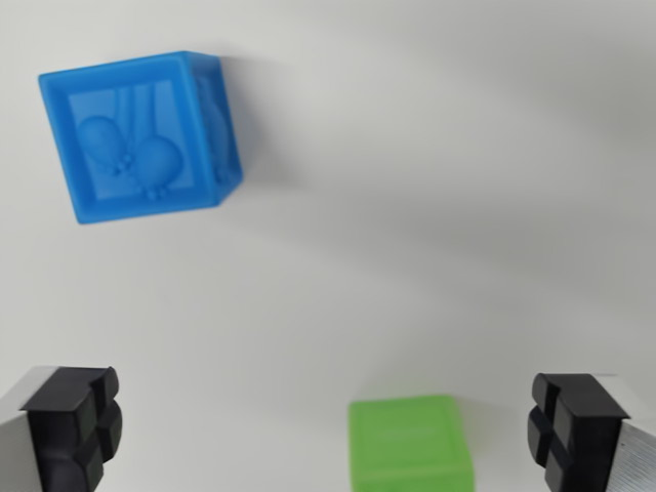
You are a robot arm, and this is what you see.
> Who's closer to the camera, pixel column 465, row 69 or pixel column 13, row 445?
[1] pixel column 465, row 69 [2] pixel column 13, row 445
[2] pixel column 13, row 445
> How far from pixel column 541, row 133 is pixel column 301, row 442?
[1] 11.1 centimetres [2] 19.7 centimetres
[2] 19.7 centimetres
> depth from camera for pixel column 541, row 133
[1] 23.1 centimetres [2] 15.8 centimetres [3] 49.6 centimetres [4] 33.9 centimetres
[1] 23.1 centimetres
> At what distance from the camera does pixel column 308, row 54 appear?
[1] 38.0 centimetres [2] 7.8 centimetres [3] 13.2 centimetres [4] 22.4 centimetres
[4] 22.4 centimetres
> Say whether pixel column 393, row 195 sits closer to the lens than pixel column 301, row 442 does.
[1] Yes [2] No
[1] Yes
